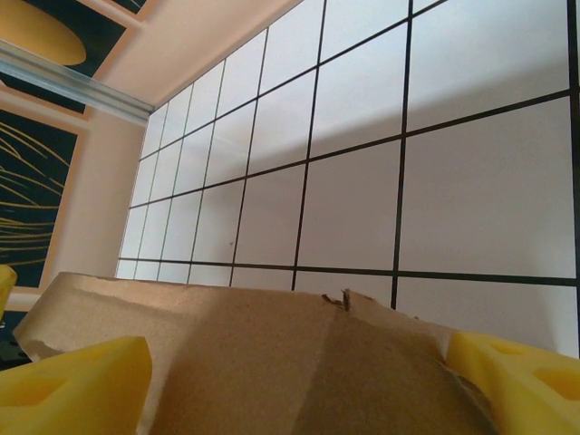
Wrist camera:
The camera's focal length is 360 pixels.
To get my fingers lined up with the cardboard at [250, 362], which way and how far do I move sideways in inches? 0.5 to the left
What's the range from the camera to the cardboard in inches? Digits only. 3.4
